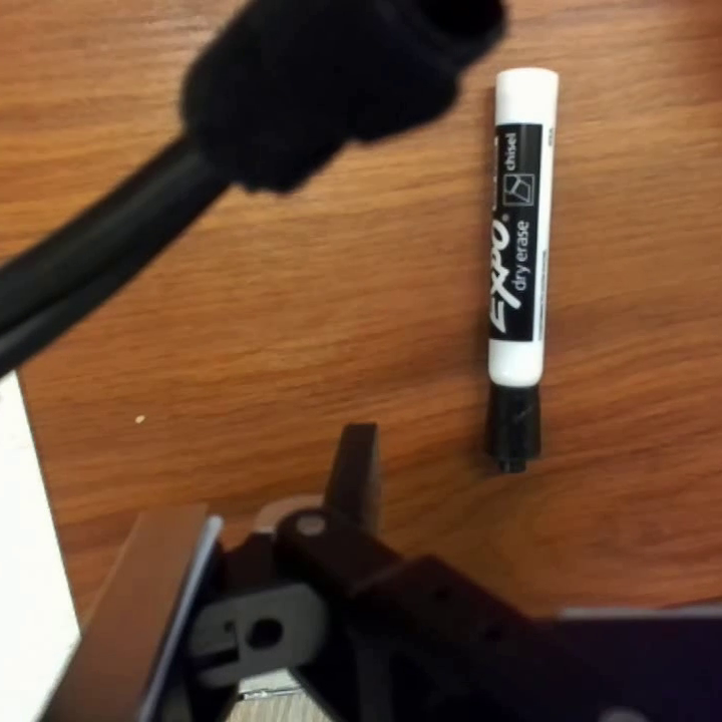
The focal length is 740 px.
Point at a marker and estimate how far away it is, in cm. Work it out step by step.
Location: (526, 83)
Edges: (511, 471), (528, 68)
Size in pixels = √((528 − 511)² + (471 − 68)²) = 403 px
Real size ≈ 12.1 cm
Distance = focal length × real size ÷ size in pixels = 740 × 12.1 ÷ 403 = 22.2 cm
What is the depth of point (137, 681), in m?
0.083
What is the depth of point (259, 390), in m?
0.235
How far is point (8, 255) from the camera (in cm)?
22.3
